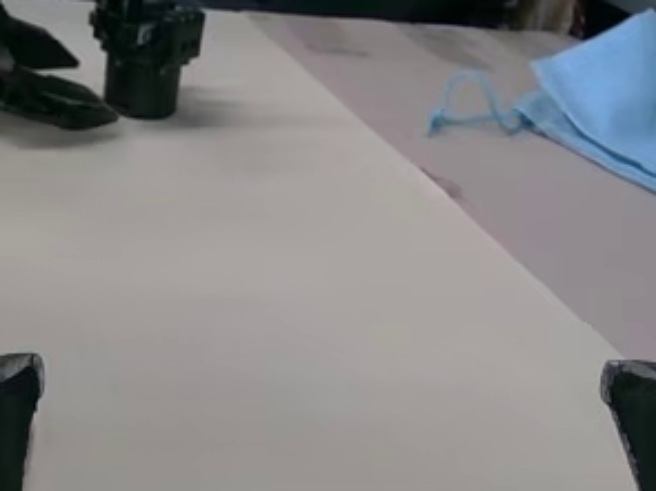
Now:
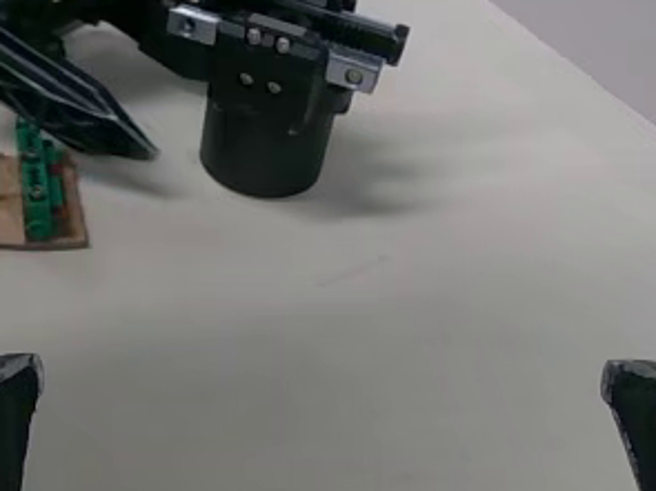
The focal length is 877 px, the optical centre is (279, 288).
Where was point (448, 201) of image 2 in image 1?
out of view
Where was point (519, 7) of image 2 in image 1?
[549, 270]
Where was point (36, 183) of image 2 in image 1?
out of view
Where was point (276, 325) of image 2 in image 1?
out of view
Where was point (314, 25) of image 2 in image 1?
moved
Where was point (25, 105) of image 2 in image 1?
out of view
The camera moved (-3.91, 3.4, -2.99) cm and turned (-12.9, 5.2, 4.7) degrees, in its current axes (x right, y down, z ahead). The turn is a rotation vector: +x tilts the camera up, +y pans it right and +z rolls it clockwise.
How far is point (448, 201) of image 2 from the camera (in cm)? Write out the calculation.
Match in image 1: out of view, so can't triangulate
Depth ≈ 33.0 cm
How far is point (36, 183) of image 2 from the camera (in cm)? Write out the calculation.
Match in image 1: out of view, so can't triangulate
Depth ≈ 27.5 cm
